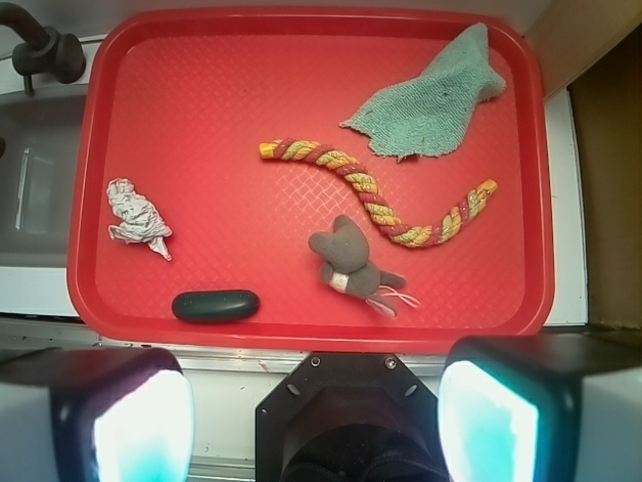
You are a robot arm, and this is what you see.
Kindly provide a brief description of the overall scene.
A red tray holds a green cloth, a length of rope, a small grey plush animal, a dark elongated object and a piece of white paper-like material. A grey sink with a dark tap is partly visible at the left. Parts of a gripper appear along the bottom edge of the view.
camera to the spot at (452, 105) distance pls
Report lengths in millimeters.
302
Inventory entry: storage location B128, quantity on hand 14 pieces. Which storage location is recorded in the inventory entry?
Location B128.
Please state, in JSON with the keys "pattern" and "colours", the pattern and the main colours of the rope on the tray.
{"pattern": "twisted spiral stripes", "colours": ["red", "yellow"]}
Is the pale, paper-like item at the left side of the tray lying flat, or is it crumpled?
The item is crumpled.
